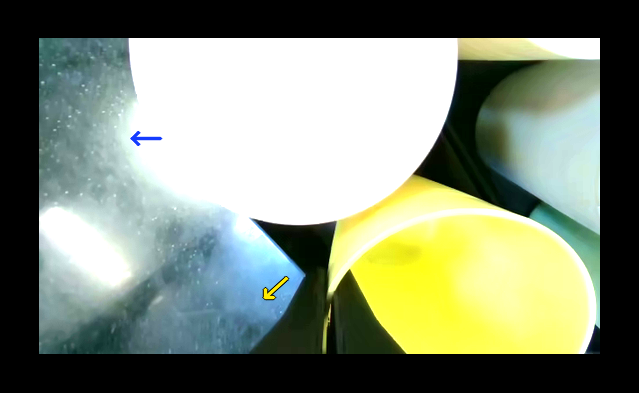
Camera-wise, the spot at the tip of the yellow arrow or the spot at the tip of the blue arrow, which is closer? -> The spot at the tip of the blue arrow
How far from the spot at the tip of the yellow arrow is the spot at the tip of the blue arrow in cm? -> 12.1 cm
